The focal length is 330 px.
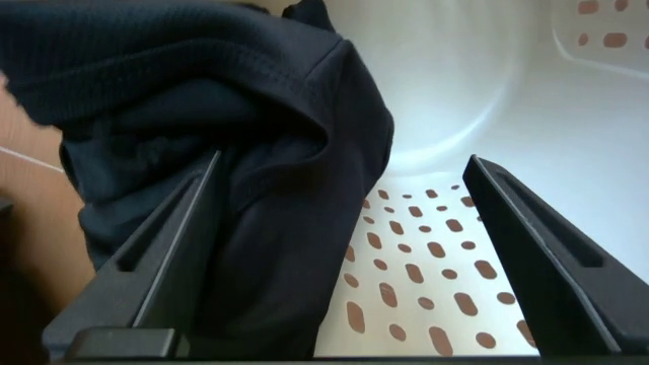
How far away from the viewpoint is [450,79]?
42.1 cm

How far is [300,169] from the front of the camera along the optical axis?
166 mm

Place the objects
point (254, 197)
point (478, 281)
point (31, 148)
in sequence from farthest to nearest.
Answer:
point (31, 148) → point (478, 281) → point (254, 197)

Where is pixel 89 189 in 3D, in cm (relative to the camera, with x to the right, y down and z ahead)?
(-8.0, 0.2, 11.4)

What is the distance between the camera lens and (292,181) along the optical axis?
16.5 cm

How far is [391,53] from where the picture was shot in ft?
1.336

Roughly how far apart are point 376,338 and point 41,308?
1.846 ft

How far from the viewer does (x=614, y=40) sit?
32.1cm

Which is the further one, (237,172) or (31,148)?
(31,148)

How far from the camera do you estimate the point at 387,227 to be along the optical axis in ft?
1.059

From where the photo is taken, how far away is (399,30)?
1.301ft

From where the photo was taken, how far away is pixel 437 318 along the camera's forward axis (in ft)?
0.797

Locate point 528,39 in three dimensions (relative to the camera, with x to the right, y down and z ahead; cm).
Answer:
(24.8, -17.4, 38.7)

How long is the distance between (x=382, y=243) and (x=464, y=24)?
28.9 centimetres

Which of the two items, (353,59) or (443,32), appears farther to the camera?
(443,32)

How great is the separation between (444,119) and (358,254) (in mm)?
255

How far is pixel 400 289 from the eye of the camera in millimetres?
259

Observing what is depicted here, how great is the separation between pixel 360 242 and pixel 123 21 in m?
0.239

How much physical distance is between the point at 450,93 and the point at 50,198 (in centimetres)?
59.2

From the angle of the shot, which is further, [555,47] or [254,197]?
[555,47]

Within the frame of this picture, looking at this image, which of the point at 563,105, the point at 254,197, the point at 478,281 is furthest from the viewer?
the point at 563,105

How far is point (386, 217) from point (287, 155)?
0.202m

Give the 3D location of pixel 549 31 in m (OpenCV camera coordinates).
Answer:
(0.263, -0.176, 0.373)
